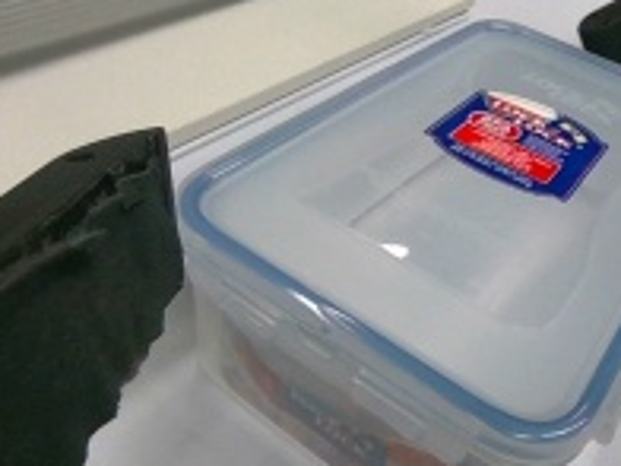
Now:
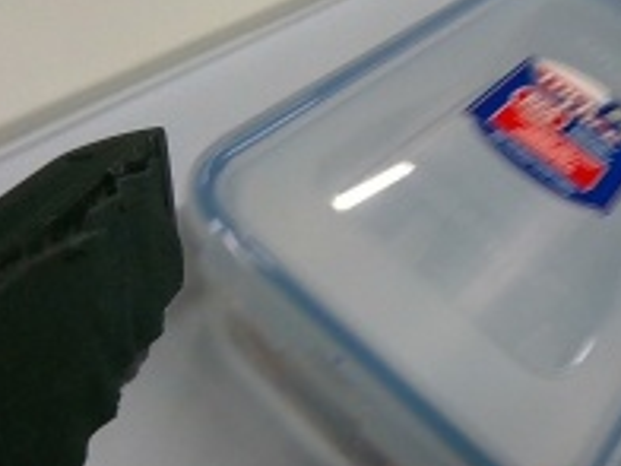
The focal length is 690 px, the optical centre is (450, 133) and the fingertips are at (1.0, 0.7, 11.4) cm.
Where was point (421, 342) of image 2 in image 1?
[402, 307]
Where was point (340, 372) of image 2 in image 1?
[329, 340]
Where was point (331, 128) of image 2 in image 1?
[306, 153]
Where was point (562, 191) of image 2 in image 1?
[523, 185]
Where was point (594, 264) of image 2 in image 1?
[560, 238]
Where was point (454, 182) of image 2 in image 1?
[422, 184]
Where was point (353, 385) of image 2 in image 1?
[342, 350]
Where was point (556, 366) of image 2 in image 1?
[535, 321]
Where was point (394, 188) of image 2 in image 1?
[367, 193]
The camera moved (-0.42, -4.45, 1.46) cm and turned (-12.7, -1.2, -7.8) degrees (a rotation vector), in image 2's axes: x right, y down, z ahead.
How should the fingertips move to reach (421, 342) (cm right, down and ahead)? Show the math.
In image 1: (402, 307)
Lens distortion: small
Corrected for the turn = (402, 307) rotated by (12.7, 1.2, 7.8) degrees = (405, 144)
Parallax in y = 144 − 342 = -198 px
Pixels from centre = 144 − 133 = 11 px
Depth = (focal length × move down − pixels from centre × move ahead) ÷ parallax = (690 × (-4.45) − 11 × 1.46) ÷ (-198) = (-3070.5 − 16.06) ÷ (-198) = -3086.56 ÷ (-198) = 15.6 cm
Right of the camera = (x − centre x) × depth ÷ focal length = (421 − 450) × 15.6 ÷ 690 = -0.7 cm
Down from the camera = (y − centre y) × depth ÷ focal length = (342 − 133) × 15.6 ÷ 690 = 4.7 cm
From the fingertips = (right, down, depth) − fingertips = (-0.7, 4.7, 15.6) − (1.0, 0.7, 11.4) = (-1.7, 4.0, 4.2) cm
Is that point where the fingertips would close? no
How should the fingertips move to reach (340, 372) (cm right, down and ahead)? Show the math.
In image 1: (329, 340)
Lens distortion: small
Corrected for the turn = (329, 340) rotated by (12.7, 1.2, 7.8) degrees = (332, 165)
Parallax in y = 165 − 372 = -207 px
Pixels from centre = 165 − 133 = 32 px
Depth = (focal length × move down − pixels from centre × move ahead) ÷ parallax = (690 × (-4.45) − 32 × 1.46) ÷ (-207) = (-3070.5 − 46.72) ÷ (-207) = -3117.22 ÷ (-207) = 15.1 cm
Right of the camera = (x − centre x) × depth ÷ focal length = (340 − 450) × 15.1 ÷ 690 = -2.4 cm
Down from the camera = (y − centre y) × depth ÷ focal length = (372 − 133) × 15.1 ÷ 690 = 5.2 cm
From the fingertips = (right, down, depth) − fingertips = (-2.4, 5.2, 15.1) − (1.0, 0.7, 11.4) = (-3.4, 4.5, 3.7) cm
Is that point where the fingertips would close? no
